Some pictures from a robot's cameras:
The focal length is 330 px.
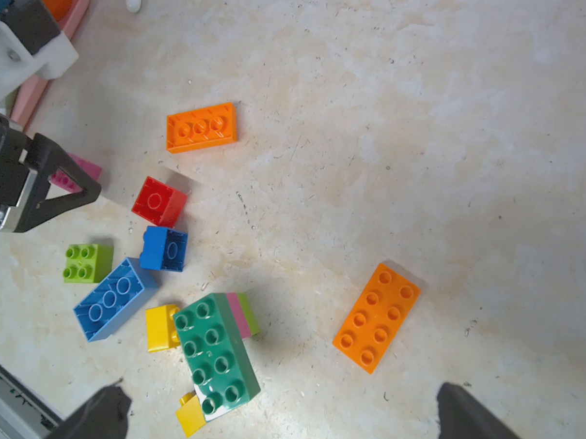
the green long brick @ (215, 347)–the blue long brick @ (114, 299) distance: 11.7 centimetres
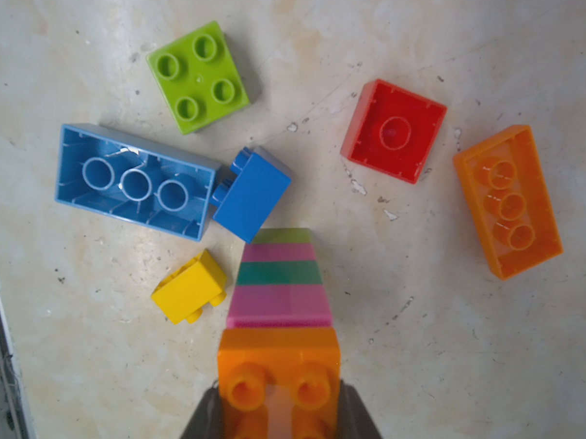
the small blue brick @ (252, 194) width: 1.9 centimetres
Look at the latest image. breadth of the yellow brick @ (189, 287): 2.1 centimetres
